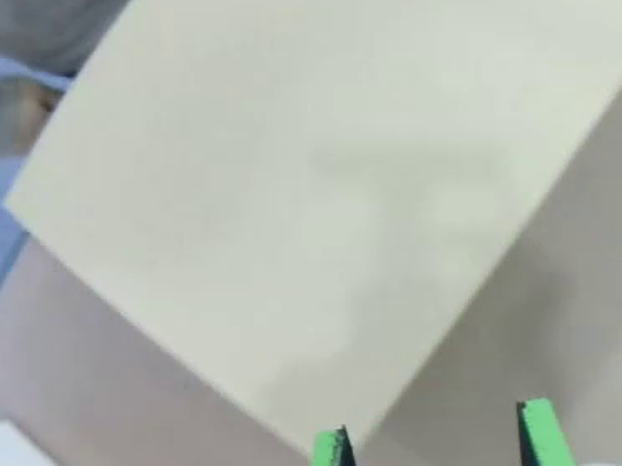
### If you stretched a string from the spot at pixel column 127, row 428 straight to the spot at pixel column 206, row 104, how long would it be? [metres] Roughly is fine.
Approx. 0.25 metres

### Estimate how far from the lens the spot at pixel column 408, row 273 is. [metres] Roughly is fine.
Approx. 0.25 metres

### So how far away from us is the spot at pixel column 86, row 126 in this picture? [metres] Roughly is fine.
Approx. 0.28 metres

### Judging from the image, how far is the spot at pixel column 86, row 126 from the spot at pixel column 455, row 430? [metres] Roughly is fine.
Approx. 0.28 metres

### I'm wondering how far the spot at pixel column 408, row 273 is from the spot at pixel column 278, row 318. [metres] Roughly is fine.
Approx. 0.06 metres

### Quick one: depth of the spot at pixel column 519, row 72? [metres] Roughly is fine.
Approx. 0.25 metres

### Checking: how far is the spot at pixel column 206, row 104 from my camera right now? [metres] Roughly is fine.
Approx. 0.27 metres

